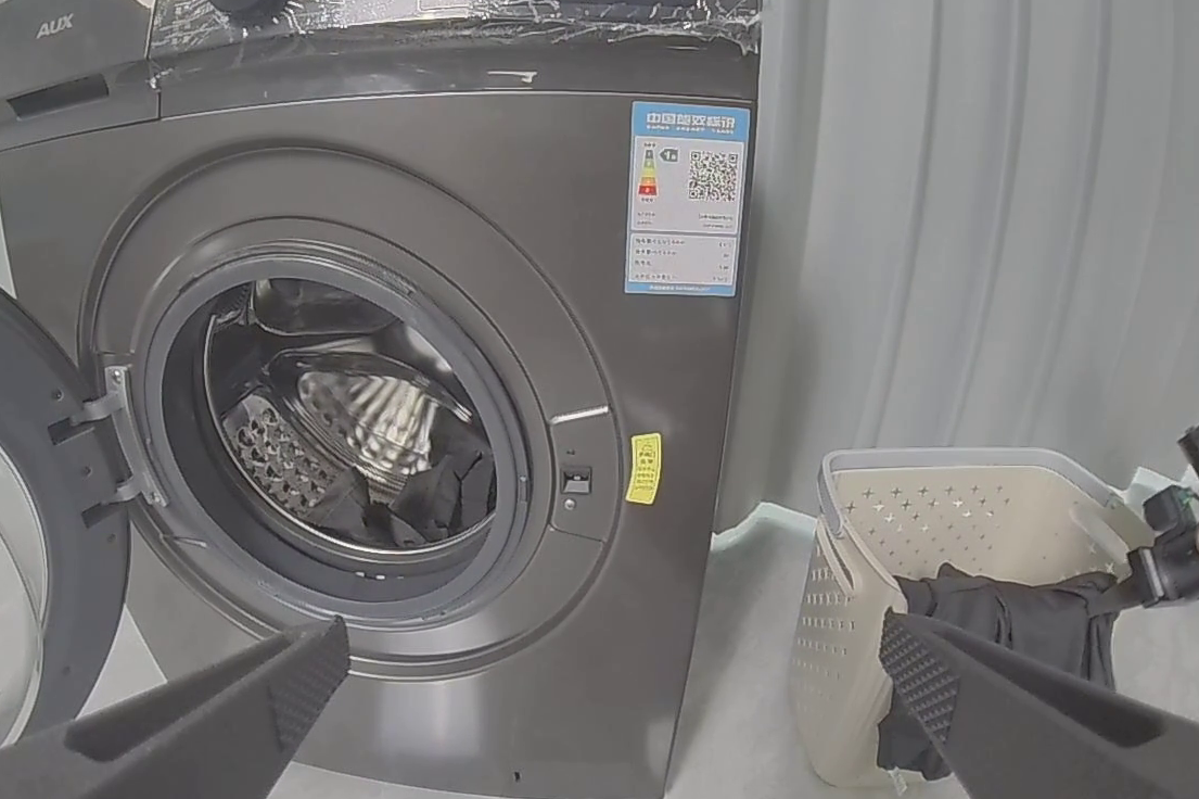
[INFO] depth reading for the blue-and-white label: 313 mm
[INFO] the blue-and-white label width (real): 67 mm
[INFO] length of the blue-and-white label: 110 mm
